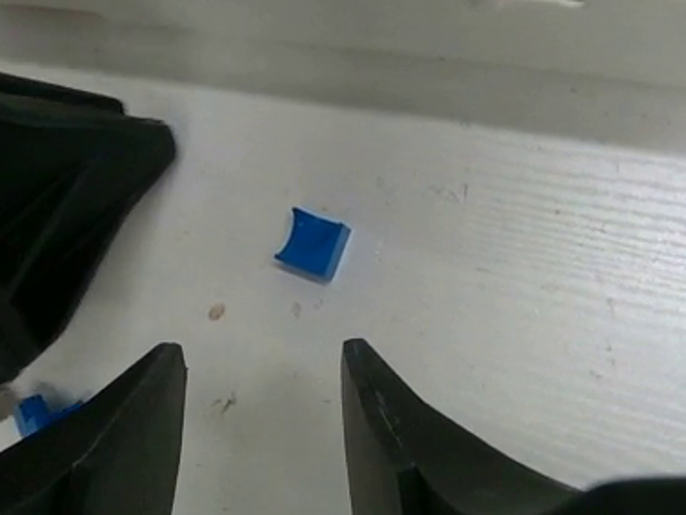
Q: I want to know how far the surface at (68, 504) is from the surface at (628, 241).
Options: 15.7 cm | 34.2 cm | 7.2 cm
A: 15.7 cm
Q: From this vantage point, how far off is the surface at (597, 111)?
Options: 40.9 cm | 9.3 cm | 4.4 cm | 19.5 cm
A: 19.5 cm
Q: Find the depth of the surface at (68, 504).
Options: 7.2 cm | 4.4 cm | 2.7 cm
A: 7.2 cm
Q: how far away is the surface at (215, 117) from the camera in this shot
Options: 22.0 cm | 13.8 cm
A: 22.0 cm
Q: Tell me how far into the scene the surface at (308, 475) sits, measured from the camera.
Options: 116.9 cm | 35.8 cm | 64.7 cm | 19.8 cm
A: 19.8 cm
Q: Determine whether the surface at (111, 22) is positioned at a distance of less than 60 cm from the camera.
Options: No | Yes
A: Yes
